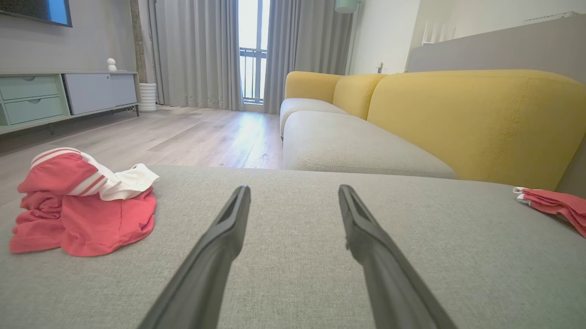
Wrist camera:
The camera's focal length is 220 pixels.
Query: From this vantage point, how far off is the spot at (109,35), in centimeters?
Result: 246.4
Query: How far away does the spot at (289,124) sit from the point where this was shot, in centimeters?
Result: 133.9
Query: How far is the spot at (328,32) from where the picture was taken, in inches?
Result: 131.0
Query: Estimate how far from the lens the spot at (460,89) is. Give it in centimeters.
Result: 82.5
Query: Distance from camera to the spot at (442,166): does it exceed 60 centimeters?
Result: Yes.
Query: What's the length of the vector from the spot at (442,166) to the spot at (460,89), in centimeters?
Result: 31.9
